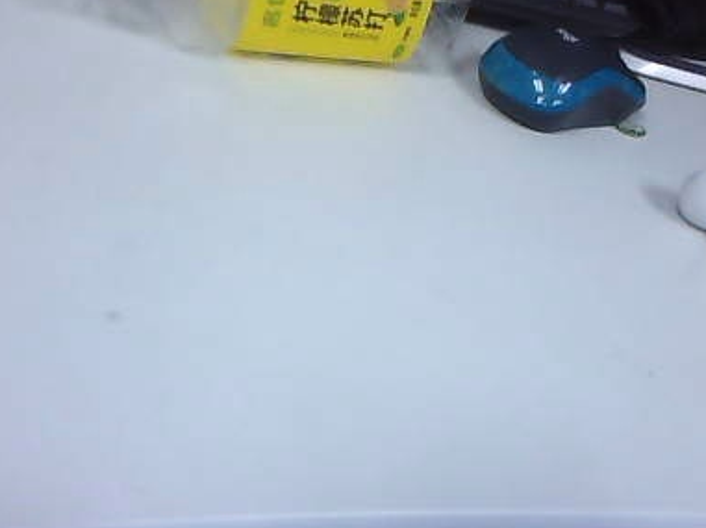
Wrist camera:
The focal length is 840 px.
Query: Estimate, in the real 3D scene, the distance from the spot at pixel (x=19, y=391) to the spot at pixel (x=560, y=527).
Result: 5.5 in
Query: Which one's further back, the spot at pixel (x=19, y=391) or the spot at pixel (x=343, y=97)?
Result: the spot at pixel (x=343, y=97)
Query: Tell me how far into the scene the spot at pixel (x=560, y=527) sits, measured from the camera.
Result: 8.6 in
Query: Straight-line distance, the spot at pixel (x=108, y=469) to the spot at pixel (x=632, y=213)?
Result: 9.6 in
